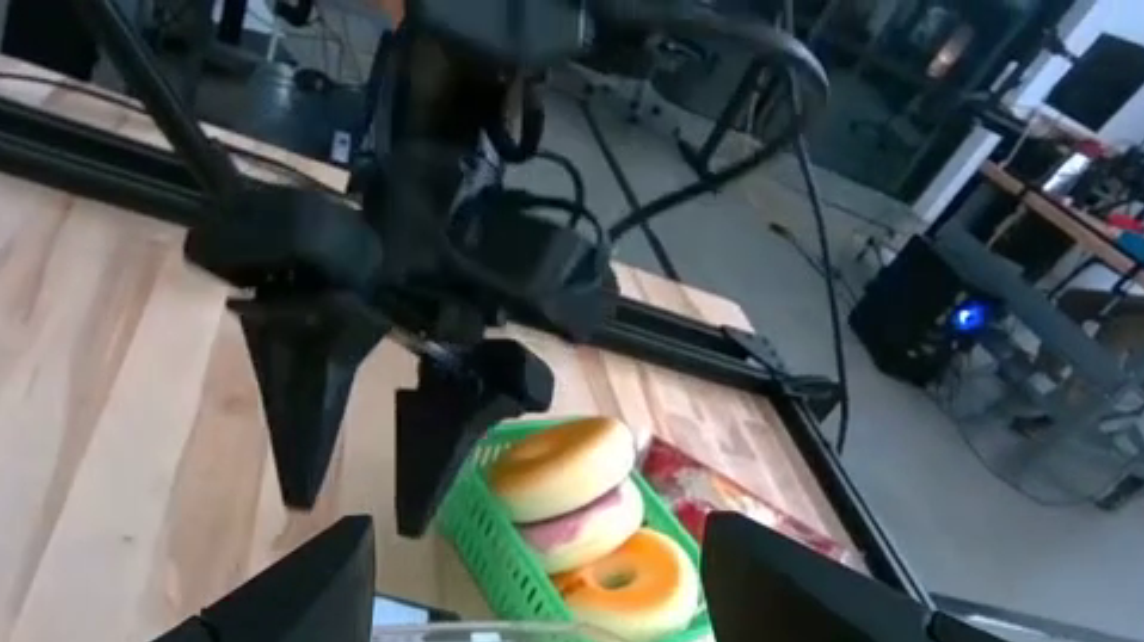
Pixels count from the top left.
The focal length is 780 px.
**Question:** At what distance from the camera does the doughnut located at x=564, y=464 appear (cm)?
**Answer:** 39.4 cm

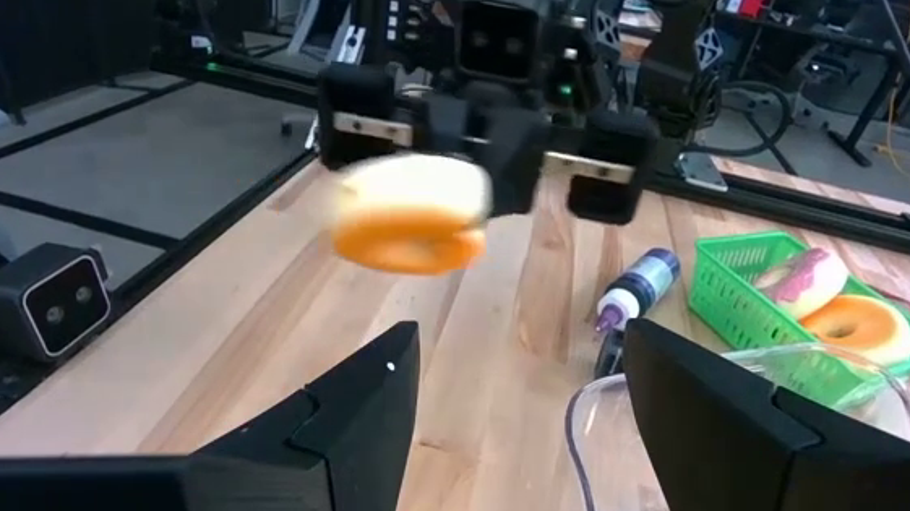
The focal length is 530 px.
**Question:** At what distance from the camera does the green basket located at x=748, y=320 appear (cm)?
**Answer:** 37.6 cm

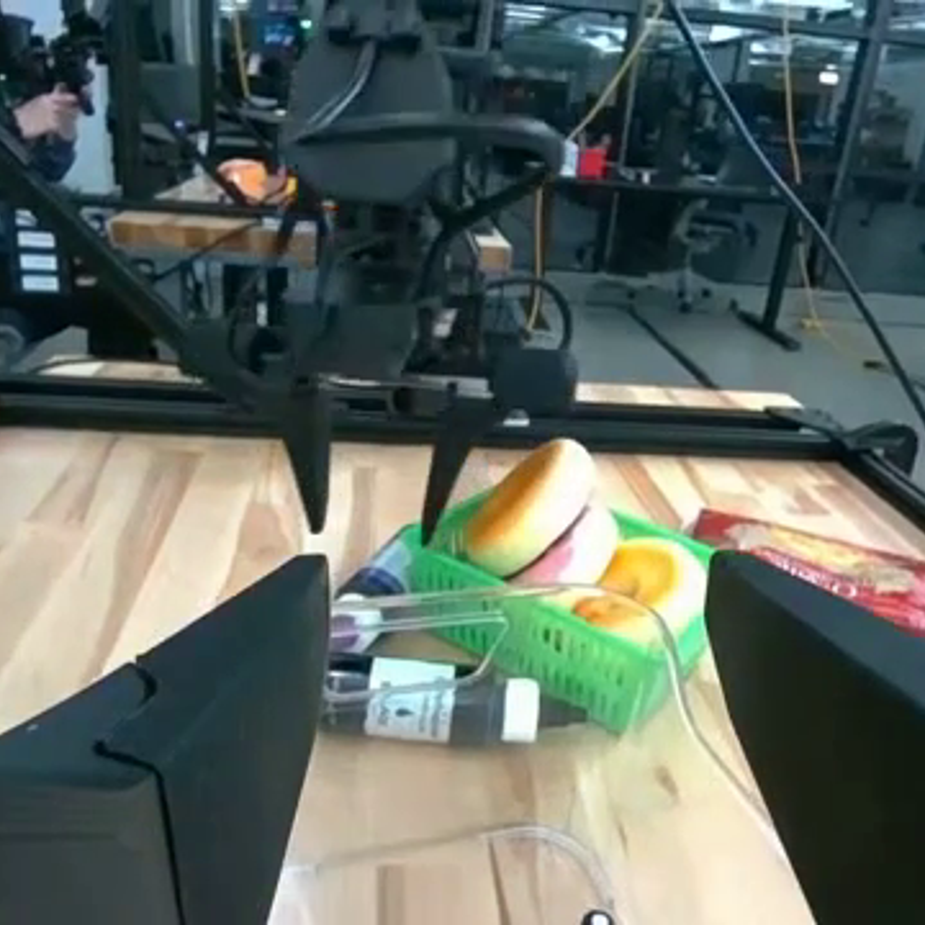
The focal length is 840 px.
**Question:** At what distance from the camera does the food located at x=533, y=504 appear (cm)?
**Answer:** 41.8 cm

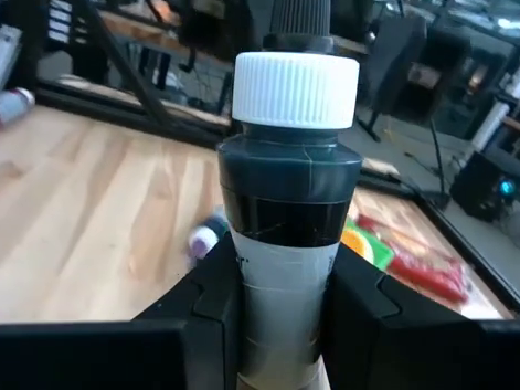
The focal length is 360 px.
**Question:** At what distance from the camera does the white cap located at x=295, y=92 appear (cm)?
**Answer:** 7.3 cm

